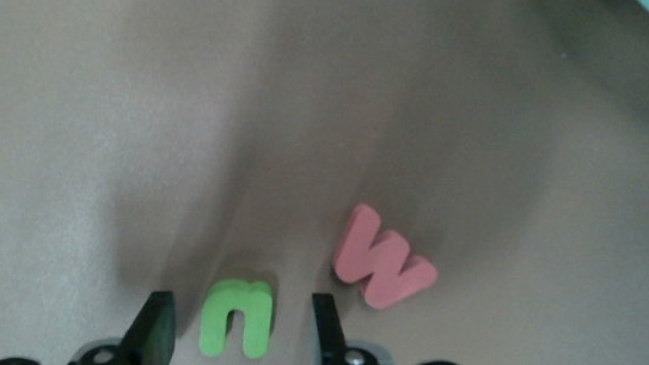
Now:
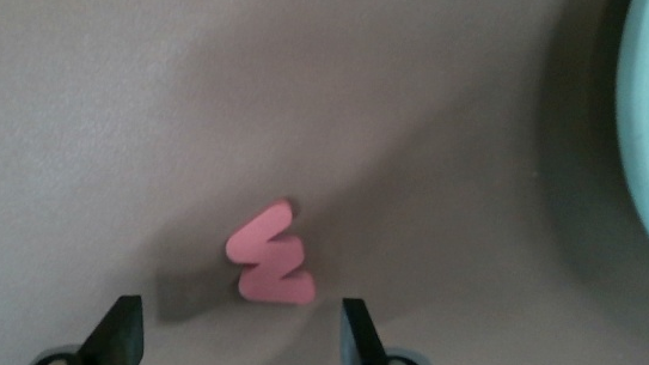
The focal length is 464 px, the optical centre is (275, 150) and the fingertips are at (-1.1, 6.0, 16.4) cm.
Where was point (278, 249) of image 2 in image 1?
[383, 250]
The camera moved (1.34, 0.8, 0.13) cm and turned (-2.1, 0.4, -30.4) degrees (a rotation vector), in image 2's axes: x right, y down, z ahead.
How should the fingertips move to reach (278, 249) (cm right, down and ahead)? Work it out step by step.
In image 1: (383, 250)
Lens distortion: small
Without the rotation = (383, 250) rotated by (2.1, -0.4, 30.4) degrees = (318, 273)
Shift in x = 318 - 278 = 40 px
Pixels from centre = 318 - 275 = 43 px
Depth = (focal length × move right - pixels from centre × move ahead) / shift = (464 × 1.34 - 43 × 0.13) / 40 = (621.76 - 5.59) / 40 = 616.17 / 40 = 15.4 cm
Right of the camera = (x - centre x) × depth / focal length = (278 - 275) × 15.4 / 464 = 0.1 cm
Down from the camera = (y - centre y) × depth / focal length = (249 - 150) × 15.4 / 464 = 3.3 cm
Offset = (right, down, depth) - fingertips = (0.1, 3.3, 15.4) - (-1.1, 6.0, 16.4) = (1.2, -2.7, -1.0) cm
Would the fingertips close on that exact spot? no
